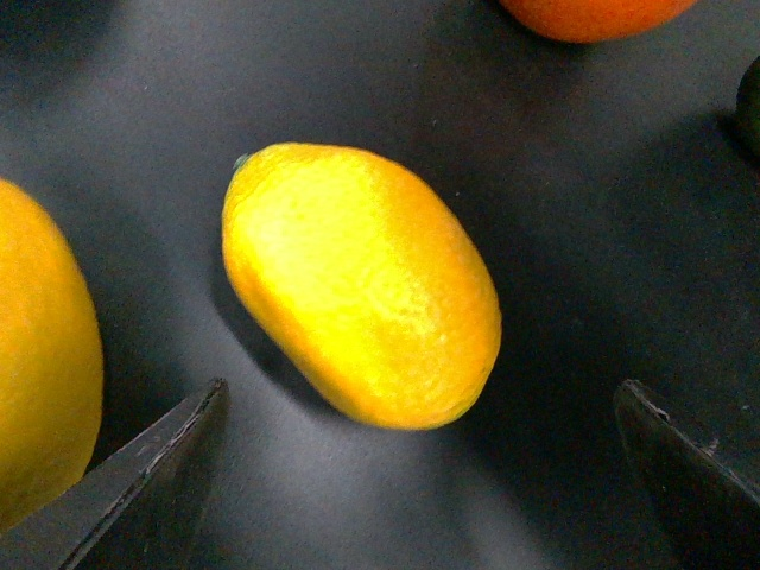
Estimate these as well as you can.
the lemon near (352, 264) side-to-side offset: Left: 1.4 cm
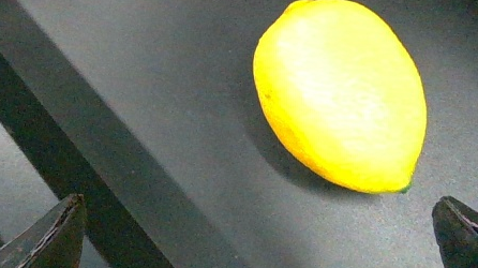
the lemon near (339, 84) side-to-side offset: Right: 3.5 cm
